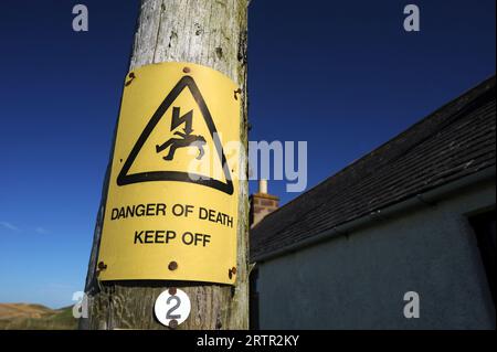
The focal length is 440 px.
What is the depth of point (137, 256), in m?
0.551
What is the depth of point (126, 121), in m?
0.625
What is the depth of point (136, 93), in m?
0.639
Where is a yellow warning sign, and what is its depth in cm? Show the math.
Position in the image: (173, 178)
Endpoints: (162, 279), (184, 65)
Size in the image = √((184 - 162)² + (279 - 65)²) = 215 px
True size ≈ 29.0 cm
Distance = focal length × true size / size in the image = 440 × 29.0 / 215 = 59.3 cm
